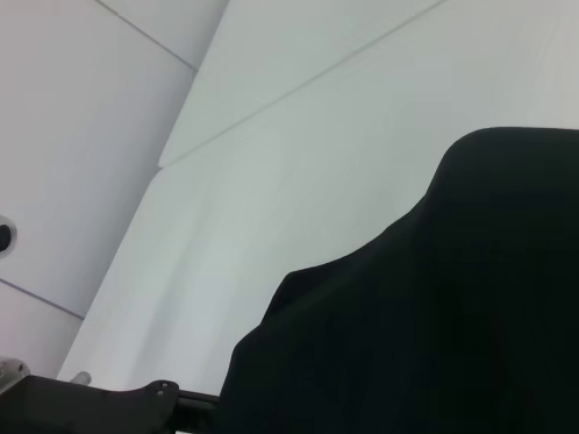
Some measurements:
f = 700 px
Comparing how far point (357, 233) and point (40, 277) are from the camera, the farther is point (40, 277).
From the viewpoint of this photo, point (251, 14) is 92.1 cm away.
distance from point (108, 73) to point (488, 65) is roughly 67.1 cm
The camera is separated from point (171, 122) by 101.2 cm.
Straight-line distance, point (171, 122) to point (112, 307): 33.1 cm.
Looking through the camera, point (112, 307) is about 78.3 cm away.
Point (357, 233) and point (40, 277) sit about 57.4 cm from each other.
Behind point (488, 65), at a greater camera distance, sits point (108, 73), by 55.0 cm.
